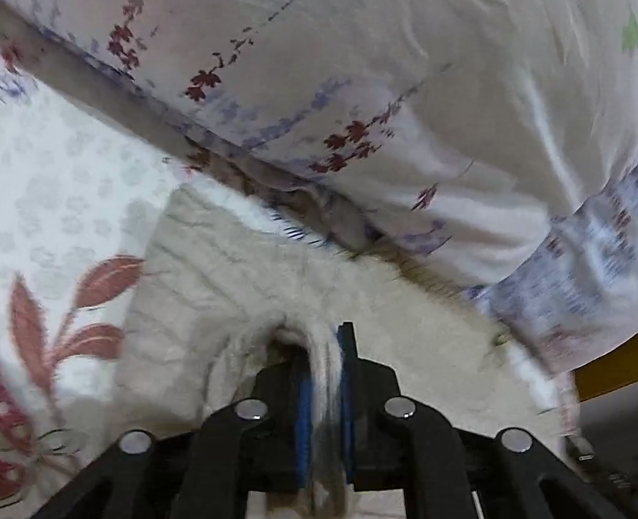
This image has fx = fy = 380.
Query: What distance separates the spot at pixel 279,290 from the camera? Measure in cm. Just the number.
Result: 16.6
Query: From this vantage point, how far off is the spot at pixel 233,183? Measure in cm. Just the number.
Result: 18.3
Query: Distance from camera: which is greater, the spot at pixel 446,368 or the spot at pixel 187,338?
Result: spot at pixel 446,368
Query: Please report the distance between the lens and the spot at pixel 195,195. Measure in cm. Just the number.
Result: 14.3
